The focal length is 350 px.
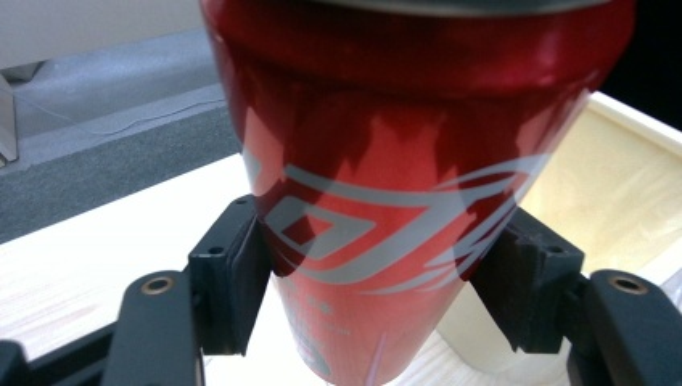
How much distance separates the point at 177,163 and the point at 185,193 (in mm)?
1052

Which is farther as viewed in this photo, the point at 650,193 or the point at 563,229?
the point at 563,229

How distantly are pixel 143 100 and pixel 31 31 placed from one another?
50.0cm

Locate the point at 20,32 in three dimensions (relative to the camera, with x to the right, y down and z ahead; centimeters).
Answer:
(-100.9, -50.4, 109.3)

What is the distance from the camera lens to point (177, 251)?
32.4cm

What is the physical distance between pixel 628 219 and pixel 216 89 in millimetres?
1702

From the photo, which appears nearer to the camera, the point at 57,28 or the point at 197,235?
the point at 197,235

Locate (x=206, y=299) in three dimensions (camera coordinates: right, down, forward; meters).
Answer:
(-0.026, 0.021, 0.069)

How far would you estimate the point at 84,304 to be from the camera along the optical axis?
288 mm

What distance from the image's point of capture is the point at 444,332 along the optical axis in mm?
272

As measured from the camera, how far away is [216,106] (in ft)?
5.13

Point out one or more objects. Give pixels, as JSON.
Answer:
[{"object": "can", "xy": [386, 200]}]

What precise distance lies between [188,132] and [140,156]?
20.7cm

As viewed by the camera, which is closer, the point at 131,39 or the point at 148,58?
the point at 131,39

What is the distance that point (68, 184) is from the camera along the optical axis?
1.23 m

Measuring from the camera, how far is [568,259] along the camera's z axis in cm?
6.6

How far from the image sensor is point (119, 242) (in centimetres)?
32.9

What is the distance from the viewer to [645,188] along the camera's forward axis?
240mm
